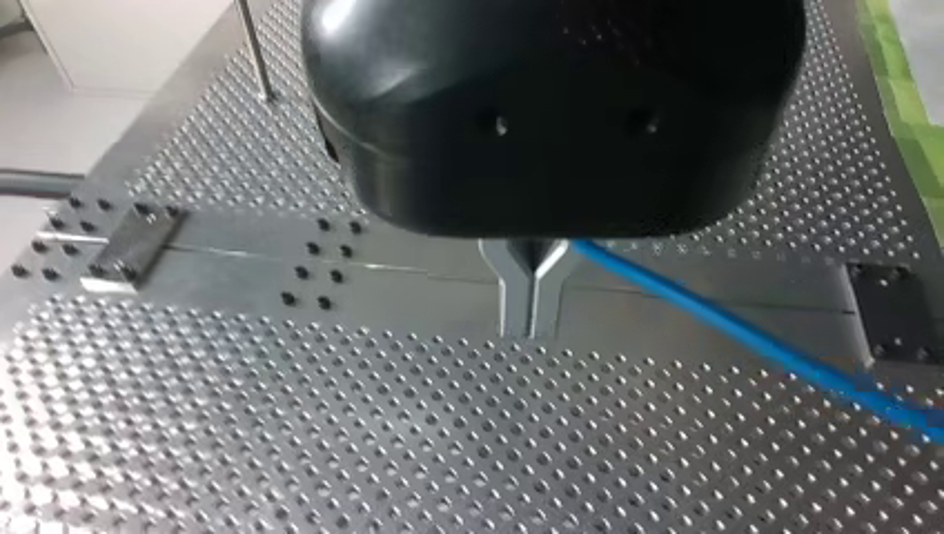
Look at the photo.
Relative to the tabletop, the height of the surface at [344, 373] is 0.000m.
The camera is 0.411m above the tabletop.
